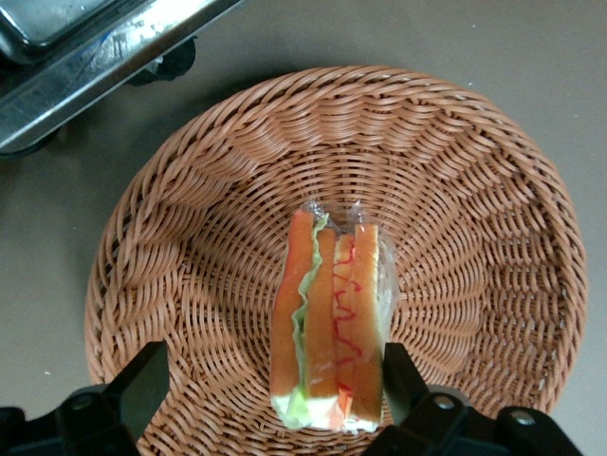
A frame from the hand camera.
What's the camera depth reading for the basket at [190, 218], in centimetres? 21.6 centimetres
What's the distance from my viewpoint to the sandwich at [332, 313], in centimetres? 15.9 centimetres
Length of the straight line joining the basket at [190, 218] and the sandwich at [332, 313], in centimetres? 10.7 centimetres
